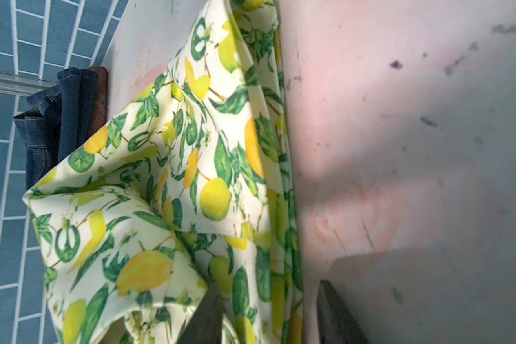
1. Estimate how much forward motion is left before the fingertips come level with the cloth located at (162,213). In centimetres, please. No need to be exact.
7 cm
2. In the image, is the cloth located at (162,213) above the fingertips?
yes
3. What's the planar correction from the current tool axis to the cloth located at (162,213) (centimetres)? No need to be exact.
6 cm left / 2 cm down
